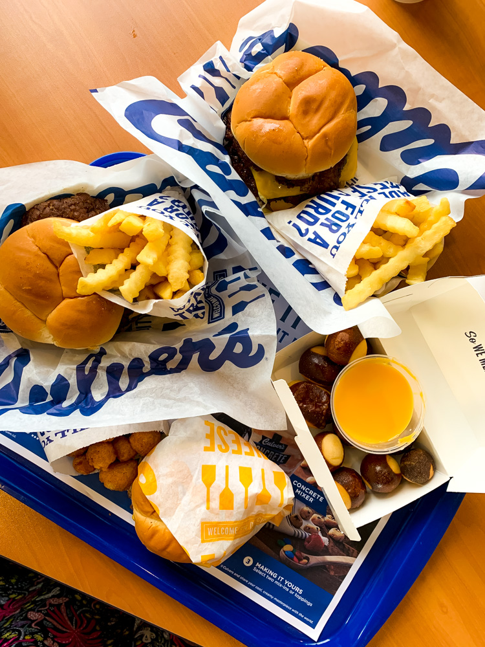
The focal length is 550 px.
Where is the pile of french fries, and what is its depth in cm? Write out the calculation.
Location: (135, 256)
Edges: (55, 233), (202, 272)
Size in pixels = √((202 - 55)² + (272 - 233)²) = 152 px
Physical size ≈ 11.6 cm
Distance from the camera = focal length · physical size / size in pixels = 550 · 11.6 / 152 = 42.0 cm
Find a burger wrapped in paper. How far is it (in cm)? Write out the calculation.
Location: (205, 493)
Edges: (133, 515), (282, 470)
Size in pixels = √((282 - 133)² + (515 - 470)²) = 156 px
Physical size ≈ 12.7 cm
Distance from the camera = focal length · physical size / size in pixels = 550 · 12.7 / 156 = 44.8 cm
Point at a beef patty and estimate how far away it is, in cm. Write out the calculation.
Location: (303, 184)
Edges: (226, 149), (332, 190)
Size in pixels = √((332 - 226)² + (190 - 149)²) = 114 px
Physical size ≈ 9.7 cm
Distance from the camera = focal length · physical size / size in pixels = 550 · 9.7 / 114 = 46.8 cm
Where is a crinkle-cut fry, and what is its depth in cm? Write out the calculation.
Location: (398, 262)
Edges: (343, 306), (452, 219)
Size in pixels = √((452 - 343)² + (306 - 219)²) = 139 px
Physical size ≈ 10.7 cm
Distance from the camera = focal length · physical size / size in pixels = 550 · 10.7 / 139 = 42.3 cm
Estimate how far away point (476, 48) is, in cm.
49.1
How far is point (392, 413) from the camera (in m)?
0.50
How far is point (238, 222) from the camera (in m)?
0.45
